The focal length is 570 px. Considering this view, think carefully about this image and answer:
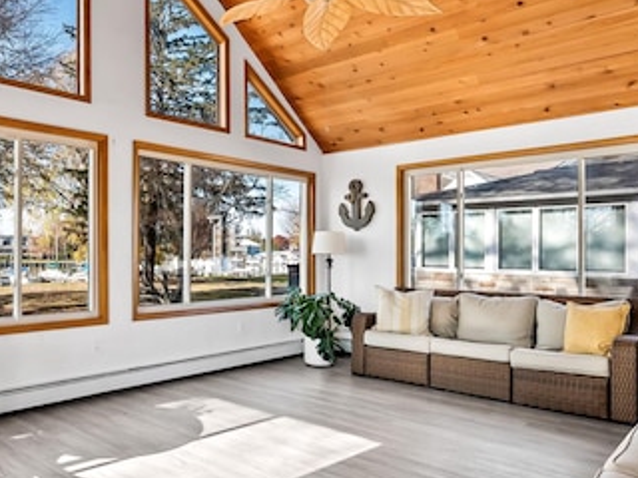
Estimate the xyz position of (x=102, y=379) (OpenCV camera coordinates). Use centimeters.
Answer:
(-195, 126, 482)

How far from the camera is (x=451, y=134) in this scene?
679 centimetres

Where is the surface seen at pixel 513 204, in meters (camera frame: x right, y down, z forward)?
(2.43, -0.39, 8.14)

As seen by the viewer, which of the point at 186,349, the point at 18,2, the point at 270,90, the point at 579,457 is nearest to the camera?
the point at 579,457

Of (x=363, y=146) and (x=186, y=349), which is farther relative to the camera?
(x=363, y=146)

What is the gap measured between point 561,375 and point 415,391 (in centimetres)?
122

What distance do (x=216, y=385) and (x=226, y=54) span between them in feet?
12.0

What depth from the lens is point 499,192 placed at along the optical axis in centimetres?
781

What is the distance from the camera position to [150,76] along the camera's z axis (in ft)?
18.5

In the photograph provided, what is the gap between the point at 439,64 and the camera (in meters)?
5.98

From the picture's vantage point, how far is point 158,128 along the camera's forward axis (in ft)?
18.3

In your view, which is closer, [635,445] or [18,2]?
[635,445]

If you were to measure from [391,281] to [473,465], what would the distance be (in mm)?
3645

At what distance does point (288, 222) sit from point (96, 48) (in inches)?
126

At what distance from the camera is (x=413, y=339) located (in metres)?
5.83

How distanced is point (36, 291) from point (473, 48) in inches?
174

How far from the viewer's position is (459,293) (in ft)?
20.5

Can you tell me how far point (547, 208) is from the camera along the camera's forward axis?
7.87m

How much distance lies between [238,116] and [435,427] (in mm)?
4006

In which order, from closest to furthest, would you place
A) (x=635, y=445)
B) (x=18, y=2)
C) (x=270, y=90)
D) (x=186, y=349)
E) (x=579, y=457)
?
1. (x=635, y=445)
2. (x=579, y=457)
3. (x=18, y=2)
4. (x=186, y=349)
5. (x=270, y=90)

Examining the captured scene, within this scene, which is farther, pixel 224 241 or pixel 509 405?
pixel 224 241

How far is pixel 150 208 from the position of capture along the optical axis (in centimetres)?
558

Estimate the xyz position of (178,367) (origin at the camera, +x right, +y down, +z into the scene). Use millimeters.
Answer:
(-1436, 1311, 5580)
